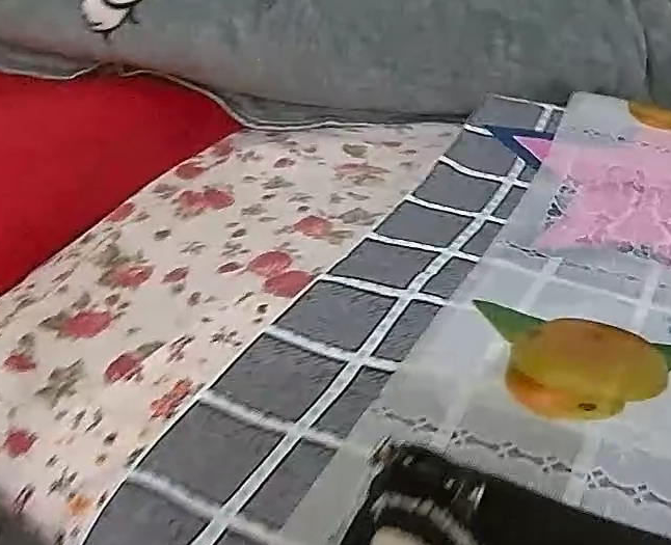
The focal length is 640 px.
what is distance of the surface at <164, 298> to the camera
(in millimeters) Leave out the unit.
282
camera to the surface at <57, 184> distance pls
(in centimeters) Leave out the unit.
38.1
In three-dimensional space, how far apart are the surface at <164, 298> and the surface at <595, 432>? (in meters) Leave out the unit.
0.190
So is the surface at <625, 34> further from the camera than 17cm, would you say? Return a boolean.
True
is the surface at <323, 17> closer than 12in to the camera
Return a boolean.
False
